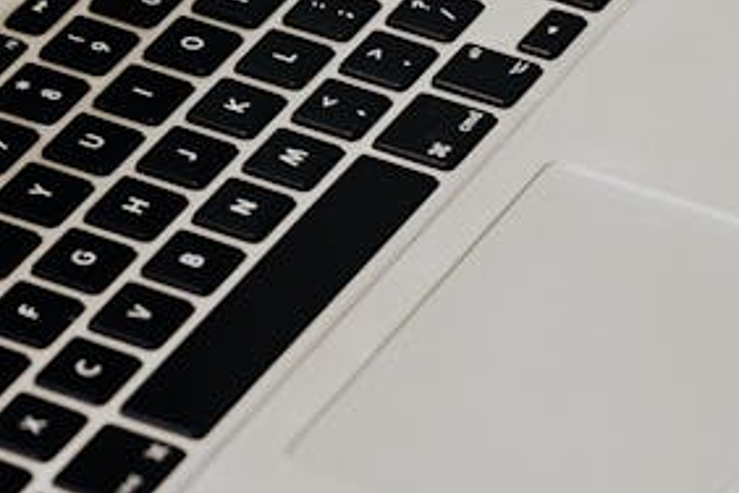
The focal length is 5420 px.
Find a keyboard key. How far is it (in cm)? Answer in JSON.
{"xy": [276, 300], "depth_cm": 114.0}
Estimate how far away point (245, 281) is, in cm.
114.6
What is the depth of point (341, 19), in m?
1.22
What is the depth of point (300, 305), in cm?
113.8
